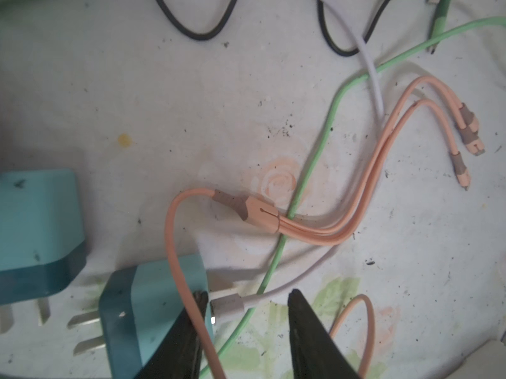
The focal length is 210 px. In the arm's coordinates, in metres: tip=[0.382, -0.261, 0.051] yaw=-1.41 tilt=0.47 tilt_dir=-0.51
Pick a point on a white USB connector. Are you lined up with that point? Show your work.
White USB connector: at (228, 305)
Spot straight below the gripper: (227, 266)
Offset right in the image ≈ -0.003 m
Offset up in the image ≈ -0.014 m
Image right, in the arm's axes = (cos(yaw), sin(yaw)) = (cos(-1.41), sin(-1.41)) = (0.160, -0.987)
Image up, in the arm's axes = (-sin(yaw), cos(yaw)) = (0.987, 0.160)
Move = offset right × image right + offset up × image up = -0.003 × (0.160, -0.987) + (-0.014) × (0.987, 0.160) = (-0.014, 0.001) m
Target = tip + move = (0.382, -0.261) + (-0.014, 0.001) = (0.368, -0.260) m
Length of the move = √((-0.014)² + 0.001²) = 0.014 m
Lined up (within 0.02 m)? 0.014 < 0.02, so yes
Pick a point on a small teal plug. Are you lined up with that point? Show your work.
Small teal plug: at (152, 295)
Spot straight below the gripper: (227, 266)
Offset right in the image ≈ -0.039 m
Offset up in the image ≈ 0.005 m (as if seen from straight overhead; perspective puts the point's pixel below the landing spot)
Image right, in the arm's axes = (cos(yaw), sin(yaw)) = (cos(-1.41), sin(-1.41)) = (0.160, -0.987)
Image up, in the arm's axes = (-sin(yaw), cos(yaw)) = (0.987, 0.160)
Move = offset right × image right + offset up × image up = -0.039 × (0.160, -0.987) + 0.005 × (0.987, 0.160) = (-0.001, 0.039) m
Target = tip + move = (0.382, -0.261) + (-0.001, 0.039) = (0.381, -0.222) m
Length of the move = √((-0.001)² + 0.039²) = 0.039 m
Lined up (within 0.02 m)? 0.039 ≥ 0.02, so no
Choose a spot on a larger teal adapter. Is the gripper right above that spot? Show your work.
Larger teal adapter: at (17, 223)
Spot straight below the gripper: (227, 266)
Offset right in the image ≈ -0.081 m
Offset up in the image ≈ 0.039 m
Image right, in the arm's axes = (cos(yaw), sin(yaw)) = (cos(-1.41), sin(-1.41)) = (0.160, -0.987)
Image up, in the arm's axes = (-sin(yaw), cos(yaw)) = (0.987, 0.160)
Move = offset right × image right + offset up × image up = -0.081 × (0.160, -0.987) + 0.039 × (0.987, 0.160) = (0.026, 0.086) m
Target = tip + move = (0.382, -0.261) + (0.026, 0.086) = (0.408, -0.175) m
Length of the move = √(0.026² + 0.086²) = 0.090 m
Lined up (within 0.02 m)? 0.090 ≥ 0.02, so no
